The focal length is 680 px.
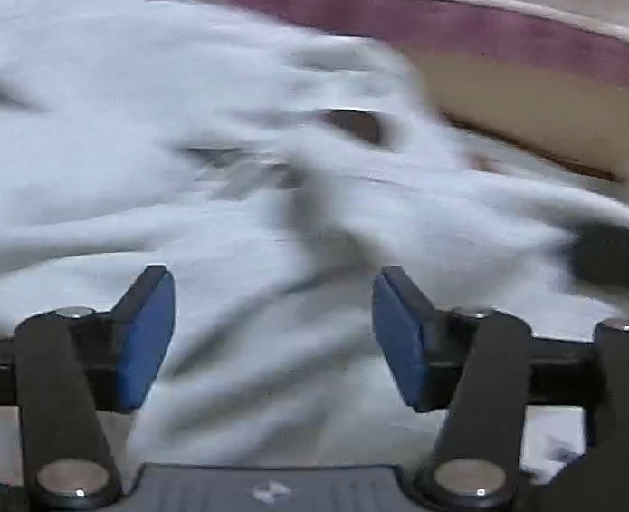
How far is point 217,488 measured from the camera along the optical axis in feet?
0.208

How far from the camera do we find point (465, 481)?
0.065 m

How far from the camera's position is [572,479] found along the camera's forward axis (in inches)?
2.50

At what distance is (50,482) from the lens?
62mm

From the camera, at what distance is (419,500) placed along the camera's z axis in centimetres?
6.4

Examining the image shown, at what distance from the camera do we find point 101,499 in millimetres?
61

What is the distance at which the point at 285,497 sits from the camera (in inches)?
2.47

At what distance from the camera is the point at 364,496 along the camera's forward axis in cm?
6.4
